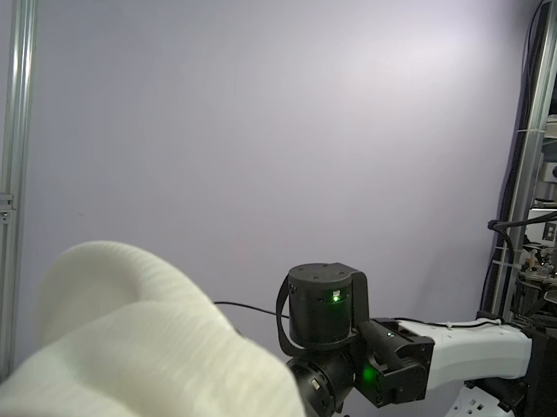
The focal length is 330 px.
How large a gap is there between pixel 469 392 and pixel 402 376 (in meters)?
0.196

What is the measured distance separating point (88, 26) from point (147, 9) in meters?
0.123

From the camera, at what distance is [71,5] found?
692 millimetres

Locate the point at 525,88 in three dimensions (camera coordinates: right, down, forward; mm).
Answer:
(463, -208, 648)

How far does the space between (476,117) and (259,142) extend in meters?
0.421

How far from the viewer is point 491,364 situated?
372 millimetres

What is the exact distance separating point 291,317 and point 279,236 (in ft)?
1.285

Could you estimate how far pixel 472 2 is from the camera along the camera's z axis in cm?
65.4

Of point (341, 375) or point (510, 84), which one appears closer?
point (341, 375)

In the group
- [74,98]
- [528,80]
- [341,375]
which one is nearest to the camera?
[341,375]

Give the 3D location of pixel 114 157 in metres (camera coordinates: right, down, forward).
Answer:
(-0.341, -0.096, 0.701)

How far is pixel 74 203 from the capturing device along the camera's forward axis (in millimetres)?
710

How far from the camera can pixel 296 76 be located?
0.674 metres

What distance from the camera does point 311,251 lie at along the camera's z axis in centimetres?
68.7

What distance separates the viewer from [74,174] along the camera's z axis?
707 mm

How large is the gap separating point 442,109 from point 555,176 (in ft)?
0.759

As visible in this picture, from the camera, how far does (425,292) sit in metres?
0.678

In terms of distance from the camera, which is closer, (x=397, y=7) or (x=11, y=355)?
(x=397, y=7)

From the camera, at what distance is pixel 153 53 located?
2.256 ft

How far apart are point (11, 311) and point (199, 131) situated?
55.8cm

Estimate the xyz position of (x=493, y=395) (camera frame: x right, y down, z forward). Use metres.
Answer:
(0.262, 0.216, 0.400)

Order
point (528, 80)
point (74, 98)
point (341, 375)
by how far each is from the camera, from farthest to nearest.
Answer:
point (74, 98)
point (528, 80)
point (341, 375)
